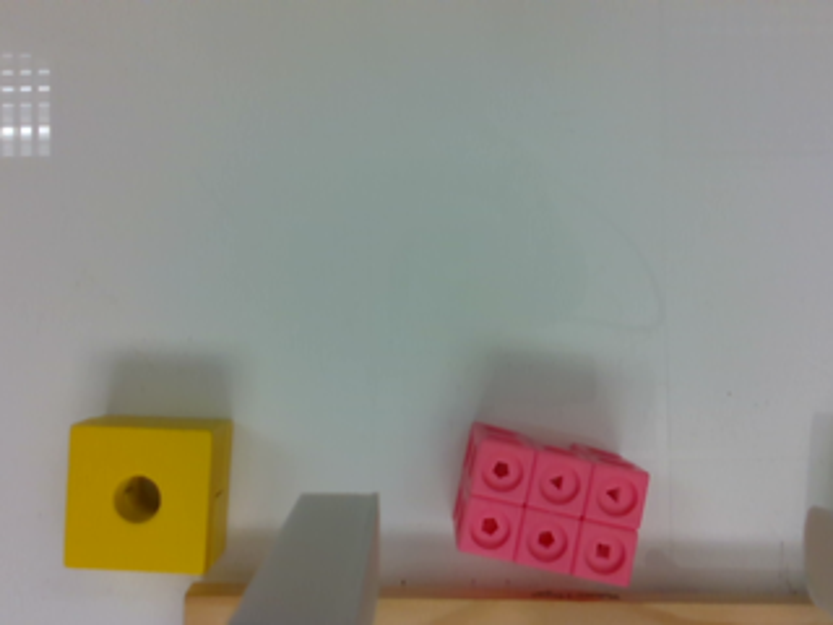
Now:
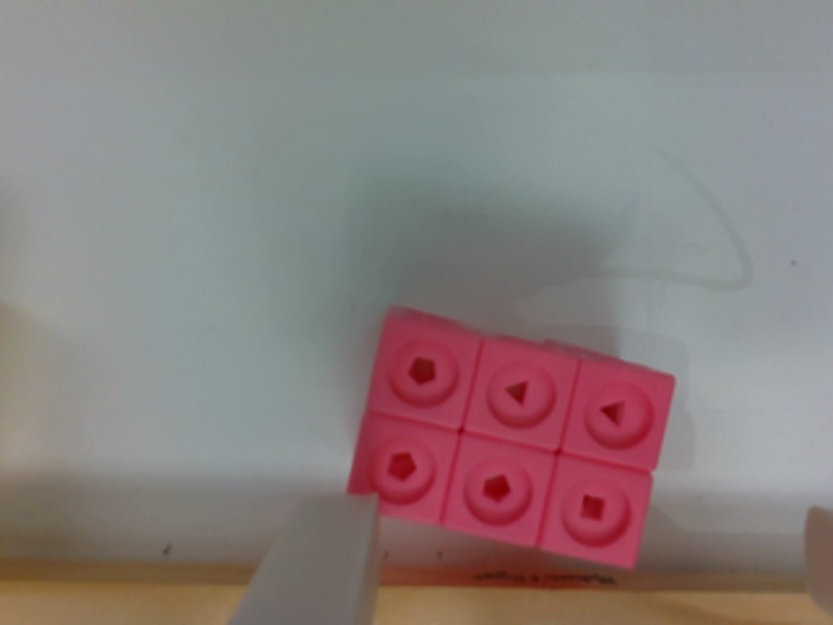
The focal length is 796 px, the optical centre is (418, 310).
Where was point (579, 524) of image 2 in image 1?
[595, 561]
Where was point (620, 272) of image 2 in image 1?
[619, 399]
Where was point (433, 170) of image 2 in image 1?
[499, 337]
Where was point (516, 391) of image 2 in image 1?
[556, 482]
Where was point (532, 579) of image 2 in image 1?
[567, 595]
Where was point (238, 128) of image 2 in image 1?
[379, 313]
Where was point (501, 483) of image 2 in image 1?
[548, 536]
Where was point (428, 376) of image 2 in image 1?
[504, 472]
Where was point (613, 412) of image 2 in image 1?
[613, 494]
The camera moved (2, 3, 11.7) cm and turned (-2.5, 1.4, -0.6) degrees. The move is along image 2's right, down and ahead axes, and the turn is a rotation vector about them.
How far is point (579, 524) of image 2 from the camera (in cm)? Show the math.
In image 1: (595, 561)
Lens distortion: small
With the camera's turn undone = (595, 561) rotated by (2.5, -1.4, 0.6) degrees = (570, 524)
Parallax in x = 570 - 579 = -9 px, too small to triangulate
Depth ~ 16.0 cm
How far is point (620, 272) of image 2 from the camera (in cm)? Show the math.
In image 1: (619, 399)
Lens distortion: small
With the camera's turn undone = (619, 399) rotated by (2.5, -1.4, 0.6) degrees = (597, 366)
Parallax in y = 366 - 272 = 94 px
Pixels from centre = 366 - 310 = 56 px
Depth = (focal length * move down - pixels from centre * move ahead) / parallax = (796 * 3 - 56 * 11.7) / 94 = (2388 - 655.2) / 94 = 1732.8 / 94 = 18.4 cm
